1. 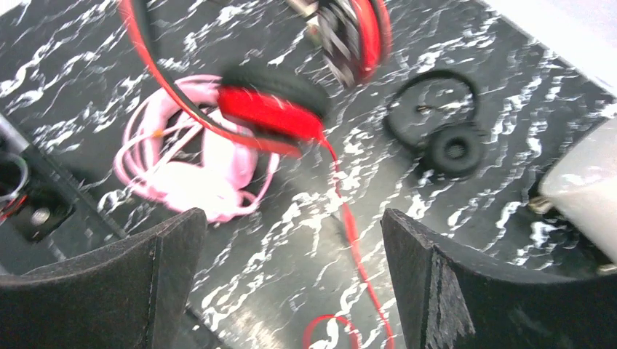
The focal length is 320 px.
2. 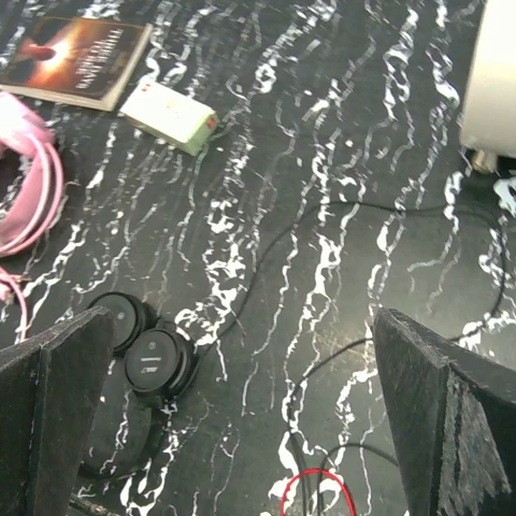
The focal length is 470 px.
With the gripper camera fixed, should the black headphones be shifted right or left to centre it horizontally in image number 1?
Left
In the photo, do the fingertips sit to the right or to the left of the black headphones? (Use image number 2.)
Right
